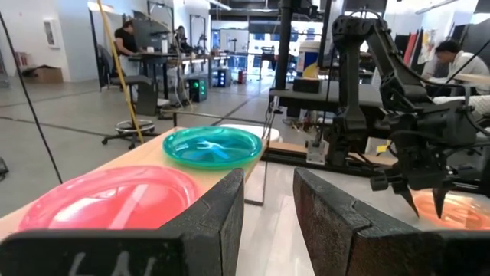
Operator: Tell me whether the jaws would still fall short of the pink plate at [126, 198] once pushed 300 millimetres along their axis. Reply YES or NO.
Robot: NO
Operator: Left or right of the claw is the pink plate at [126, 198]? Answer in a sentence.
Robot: Horizontally, the pink plate at [126, 198] is offset from the gripper to the left.
